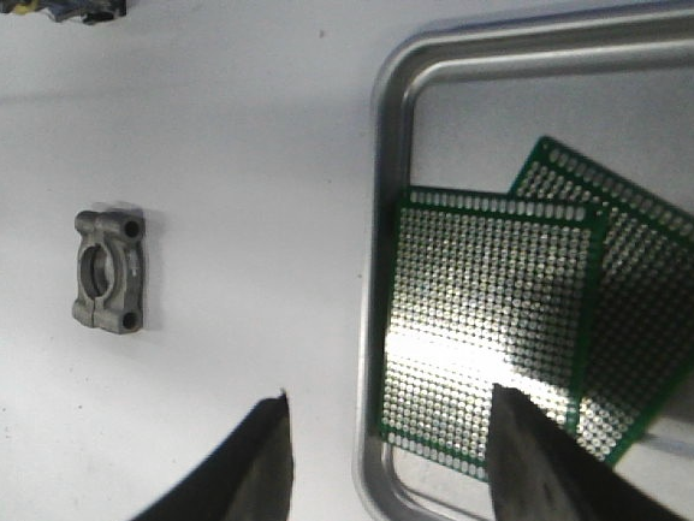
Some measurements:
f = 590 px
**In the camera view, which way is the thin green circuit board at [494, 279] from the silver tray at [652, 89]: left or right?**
left

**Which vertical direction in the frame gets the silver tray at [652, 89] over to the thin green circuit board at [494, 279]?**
down

